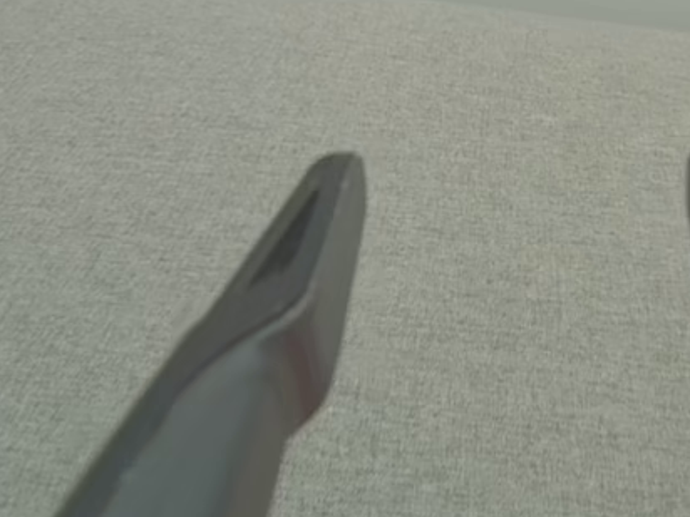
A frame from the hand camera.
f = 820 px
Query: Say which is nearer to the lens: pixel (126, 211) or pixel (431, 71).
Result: The nearer one is pixel (126, 211).
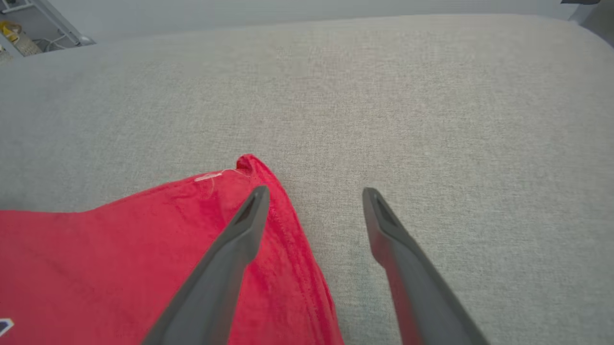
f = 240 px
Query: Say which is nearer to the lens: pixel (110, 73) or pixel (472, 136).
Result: The nearer one is pixel (472, 136).
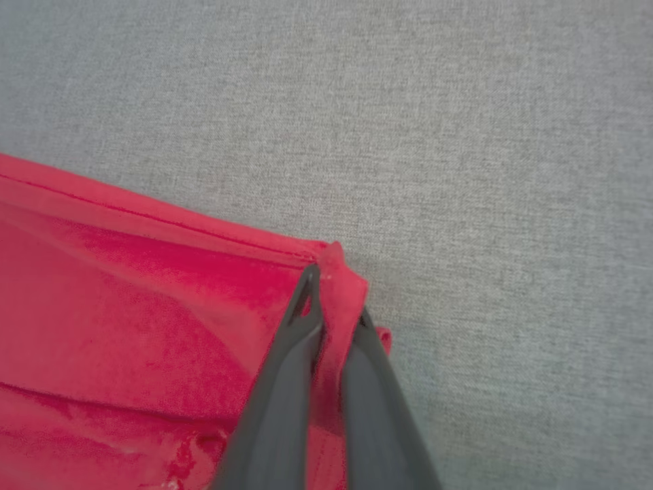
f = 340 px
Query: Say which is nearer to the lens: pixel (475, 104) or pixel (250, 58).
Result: The nearer one is pixel (475, 104).
